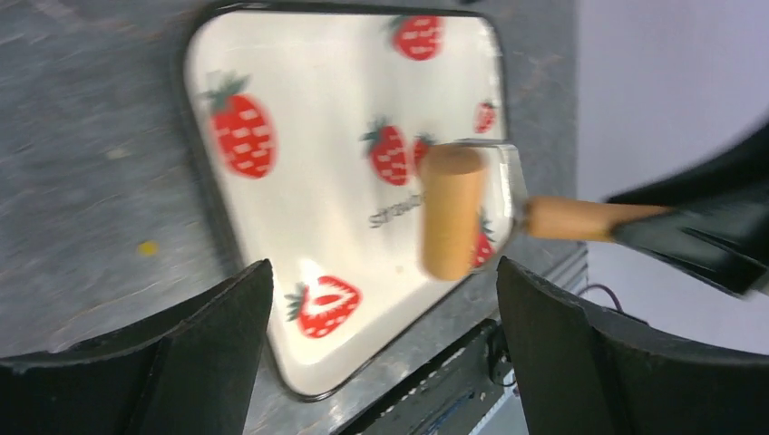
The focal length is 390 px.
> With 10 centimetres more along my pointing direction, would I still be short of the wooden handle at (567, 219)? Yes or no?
no
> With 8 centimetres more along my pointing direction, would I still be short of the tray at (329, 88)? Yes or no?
yes
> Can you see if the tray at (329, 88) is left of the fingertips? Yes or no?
yes
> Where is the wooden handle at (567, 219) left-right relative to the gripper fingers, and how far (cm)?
11.6 centimetres to the right
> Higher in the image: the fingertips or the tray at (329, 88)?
the tray at (329, 88)
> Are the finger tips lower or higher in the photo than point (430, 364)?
higher
